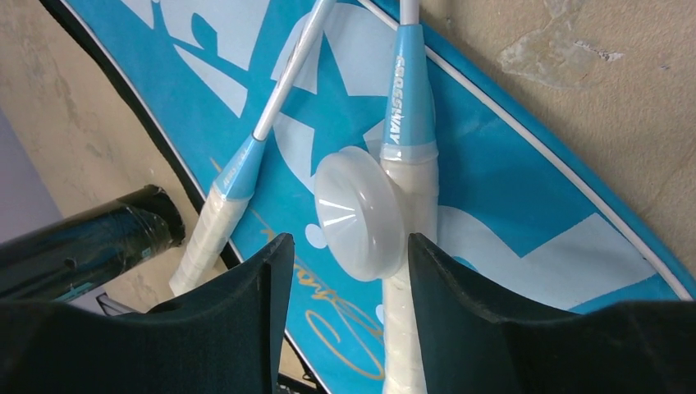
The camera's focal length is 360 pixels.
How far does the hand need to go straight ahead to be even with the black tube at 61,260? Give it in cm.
About 5.5 cm.
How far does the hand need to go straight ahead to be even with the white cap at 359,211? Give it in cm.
About 0.7 cm.
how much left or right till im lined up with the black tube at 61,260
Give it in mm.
Left: 227 mm.
